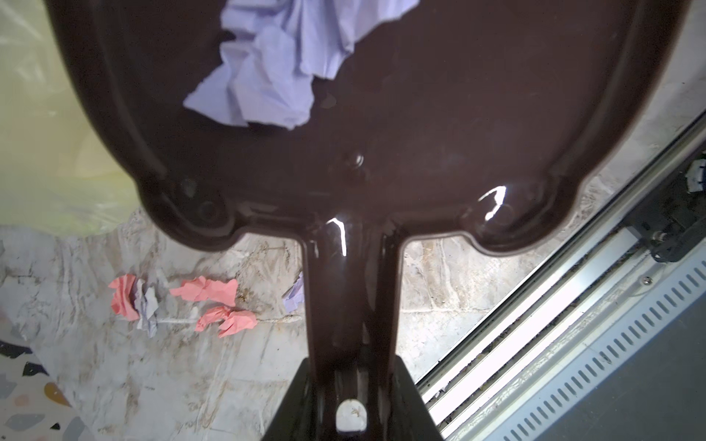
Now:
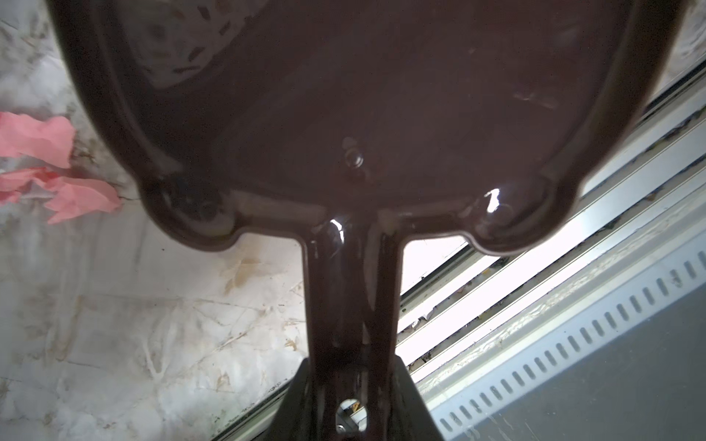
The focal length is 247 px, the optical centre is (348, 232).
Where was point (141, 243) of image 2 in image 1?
[265, 346]
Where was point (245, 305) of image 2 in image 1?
hidden
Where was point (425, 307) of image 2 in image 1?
[442, 382]
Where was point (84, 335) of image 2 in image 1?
[223, 408]
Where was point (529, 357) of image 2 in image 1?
[520, 417]
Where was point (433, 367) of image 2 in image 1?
[453, 428]
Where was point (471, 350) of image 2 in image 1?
[478, 413]
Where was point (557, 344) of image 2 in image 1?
[538, 407]
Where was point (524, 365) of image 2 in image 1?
[518, 424]
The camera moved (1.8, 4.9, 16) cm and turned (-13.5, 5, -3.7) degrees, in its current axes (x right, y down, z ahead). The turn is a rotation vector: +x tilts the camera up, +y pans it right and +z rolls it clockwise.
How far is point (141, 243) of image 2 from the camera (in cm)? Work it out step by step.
Match in image 1: (265, 346)
Lens distortion: small, but non-square pixels can throw off triangulation
Depth by eye ≈ 21.1 cm
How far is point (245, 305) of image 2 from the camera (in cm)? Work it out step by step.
Match in image 1: hidden, so can't triangulate
Depth by eye ≈ 21.9 cm
